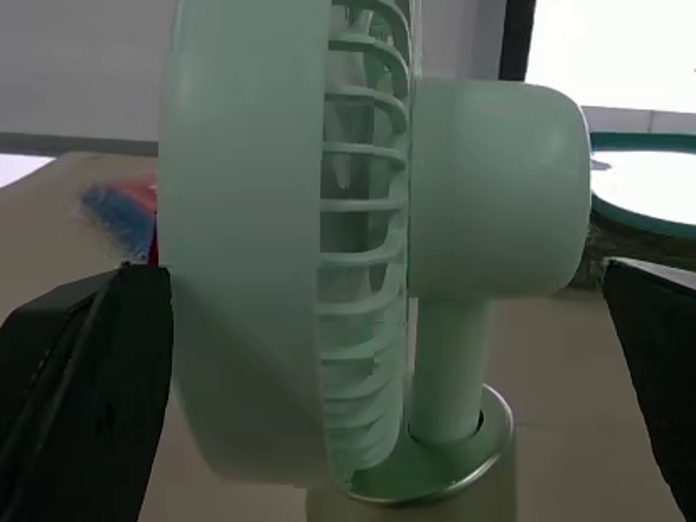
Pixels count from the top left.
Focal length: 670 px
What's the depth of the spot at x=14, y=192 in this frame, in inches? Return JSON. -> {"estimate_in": 22.5}
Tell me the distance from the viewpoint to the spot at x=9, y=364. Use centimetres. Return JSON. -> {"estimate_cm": 6.5}
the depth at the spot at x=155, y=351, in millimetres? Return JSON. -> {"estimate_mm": 87}
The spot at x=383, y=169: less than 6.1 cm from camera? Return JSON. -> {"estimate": false}
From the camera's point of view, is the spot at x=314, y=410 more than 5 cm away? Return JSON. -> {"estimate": true}
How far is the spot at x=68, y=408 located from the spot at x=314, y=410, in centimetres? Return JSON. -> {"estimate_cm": 4.3}
